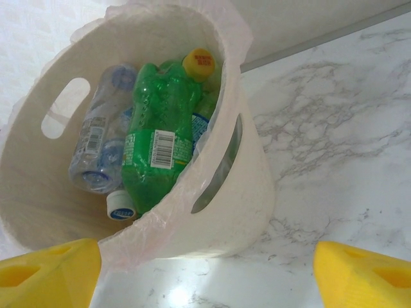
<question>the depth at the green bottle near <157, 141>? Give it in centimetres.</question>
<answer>It's 20.7 cm away.</answer>
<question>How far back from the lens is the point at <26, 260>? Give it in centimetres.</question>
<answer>Somewhere near 7.3 cm.</answer>
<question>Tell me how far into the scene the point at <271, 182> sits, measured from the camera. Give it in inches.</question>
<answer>The point at <271, 182> sits about 15.5 in away.</answer>
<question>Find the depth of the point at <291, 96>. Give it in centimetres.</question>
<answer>Approximately 49.6 cm.</answer>
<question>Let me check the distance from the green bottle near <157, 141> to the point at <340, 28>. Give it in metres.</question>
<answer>I get 0.522 m.</answer>
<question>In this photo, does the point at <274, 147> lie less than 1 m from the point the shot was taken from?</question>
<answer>Yes.</answer>
